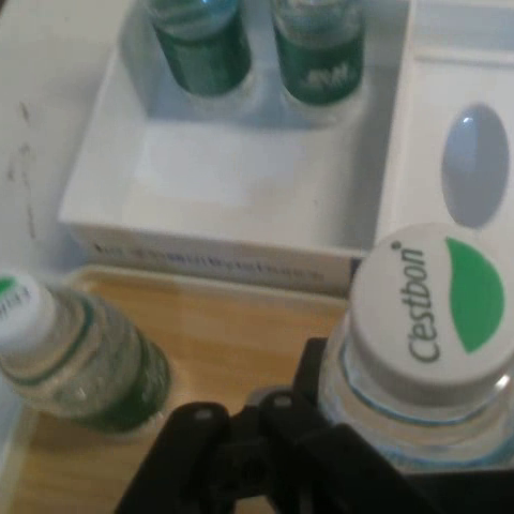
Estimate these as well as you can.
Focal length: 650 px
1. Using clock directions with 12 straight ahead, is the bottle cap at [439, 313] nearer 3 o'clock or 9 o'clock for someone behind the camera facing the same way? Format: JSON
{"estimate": "3 o'clock"}
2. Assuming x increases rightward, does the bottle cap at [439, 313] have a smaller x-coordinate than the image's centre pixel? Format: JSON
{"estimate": "no"}
